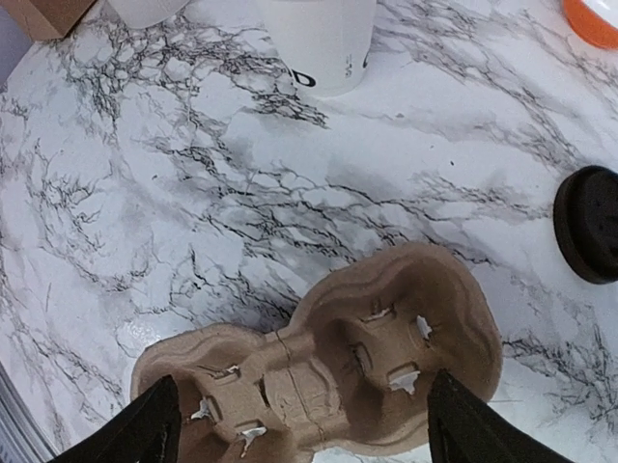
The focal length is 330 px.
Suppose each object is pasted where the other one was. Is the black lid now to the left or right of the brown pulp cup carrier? left
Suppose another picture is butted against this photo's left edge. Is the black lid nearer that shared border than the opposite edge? no
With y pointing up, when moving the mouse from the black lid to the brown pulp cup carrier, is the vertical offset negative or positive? negative
